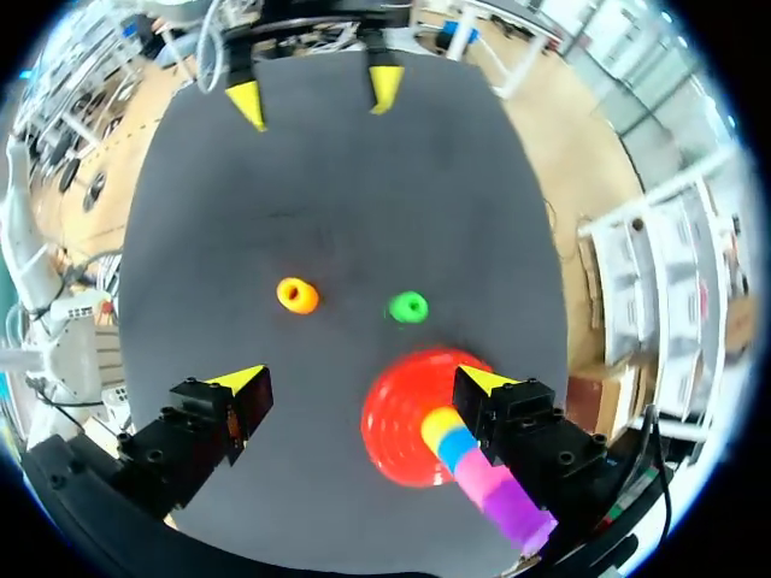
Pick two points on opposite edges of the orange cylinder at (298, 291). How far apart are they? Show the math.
True size ≈ 2.8 cm
Opposite edges: (290, 309), (304, 281)
Size in the image = sqrt((304 - 290)^2 + (309 - 281)^2) = 31 px
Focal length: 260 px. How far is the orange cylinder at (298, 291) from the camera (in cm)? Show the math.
Distance from the camera = focal length * true size / size in the image = 260 * 2.8 / 31 = 23.5 cm
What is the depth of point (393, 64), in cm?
13.4
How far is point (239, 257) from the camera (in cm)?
27.2
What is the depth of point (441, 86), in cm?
32.4
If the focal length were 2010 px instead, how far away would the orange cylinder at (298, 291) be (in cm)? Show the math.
Distance from the camera = focal length * true size / size in the image = 2010 * 2.8 / 31 = 181.5 cm
